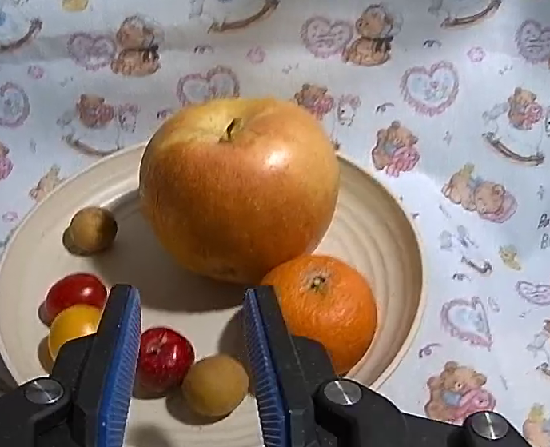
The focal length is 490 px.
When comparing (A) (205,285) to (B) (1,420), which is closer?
(B) (1,420)

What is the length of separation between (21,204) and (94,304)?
124mm

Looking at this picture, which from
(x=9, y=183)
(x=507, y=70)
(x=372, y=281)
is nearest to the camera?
(x=372, y=281)

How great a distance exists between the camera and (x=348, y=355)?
17.5cm

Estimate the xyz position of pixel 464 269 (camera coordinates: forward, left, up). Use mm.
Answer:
(242, -99, -25)

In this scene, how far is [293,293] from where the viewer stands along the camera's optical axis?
0.179m

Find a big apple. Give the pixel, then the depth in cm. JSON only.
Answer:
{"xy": [239, 189], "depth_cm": 18.0}

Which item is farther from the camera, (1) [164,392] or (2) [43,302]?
(2) [43,302]

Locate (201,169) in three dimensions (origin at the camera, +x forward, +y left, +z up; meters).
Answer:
(0.182, 0.028, 0.020)

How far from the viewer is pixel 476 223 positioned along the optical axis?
294 mm

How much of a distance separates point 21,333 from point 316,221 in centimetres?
13.7

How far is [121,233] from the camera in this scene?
0.837 feet

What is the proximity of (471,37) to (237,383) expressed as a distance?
0.744 feet

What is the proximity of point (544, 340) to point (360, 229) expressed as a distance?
0.114 metres

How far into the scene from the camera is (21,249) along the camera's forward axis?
0.221 metres

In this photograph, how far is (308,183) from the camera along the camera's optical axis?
18.8 centimetres

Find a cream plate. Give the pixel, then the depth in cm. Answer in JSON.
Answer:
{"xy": [393, 241], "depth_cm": 23.5}

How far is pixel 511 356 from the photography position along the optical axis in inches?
8.30

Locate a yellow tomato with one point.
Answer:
[73, 326]

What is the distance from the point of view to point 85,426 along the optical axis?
0.069 meters
